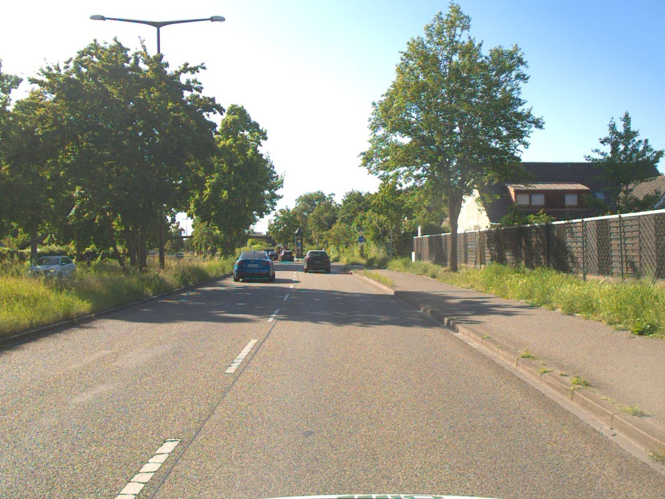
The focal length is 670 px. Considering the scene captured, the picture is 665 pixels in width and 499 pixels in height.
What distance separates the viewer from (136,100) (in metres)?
24.6

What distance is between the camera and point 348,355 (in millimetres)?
9876

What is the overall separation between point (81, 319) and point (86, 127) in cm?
1049

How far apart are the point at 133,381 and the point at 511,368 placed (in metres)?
4.76

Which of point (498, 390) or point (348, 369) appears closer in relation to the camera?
point (498, 390)

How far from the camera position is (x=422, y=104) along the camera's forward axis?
3302 centimetres

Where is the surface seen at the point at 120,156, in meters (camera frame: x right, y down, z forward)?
(-7.26, -3.05, 23.29)

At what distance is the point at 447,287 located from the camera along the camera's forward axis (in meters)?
23.7

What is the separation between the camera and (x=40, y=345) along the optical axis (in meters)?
11.0

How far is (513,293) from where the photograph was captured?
18.2 metres

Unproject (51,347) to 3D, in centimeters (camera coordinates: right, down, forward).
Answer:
(-442, 147, 1070)

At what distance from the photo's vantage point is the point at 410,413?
645cm

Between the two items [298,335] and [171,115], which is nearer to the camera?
[298,335]

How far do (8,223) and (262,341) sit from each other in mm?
48771

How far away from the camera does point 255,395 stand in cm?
720

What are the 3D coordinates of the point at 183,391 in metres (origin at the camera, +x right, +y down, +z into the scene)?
(-1.63, 1.48, 7.42)

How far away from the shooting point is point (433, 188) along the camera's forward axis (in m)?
33.7

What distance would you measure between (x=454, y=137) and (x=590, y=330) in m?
20.4

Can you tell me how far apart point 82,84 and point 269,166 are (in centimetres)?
4855

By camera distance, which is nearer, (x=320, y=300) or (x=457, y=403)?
(x=457, y=403)

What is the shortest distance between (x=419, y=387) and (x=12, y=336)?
7.10 meters

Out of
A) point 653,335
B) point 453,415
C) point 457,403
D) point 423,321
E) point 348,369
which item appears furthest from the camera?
point 423,321

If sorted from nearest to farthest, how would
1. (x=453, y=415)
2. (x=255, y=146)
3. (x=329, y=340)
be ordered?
(x=453, y=415) < (x=329, y=340) < (x=255, y=146)
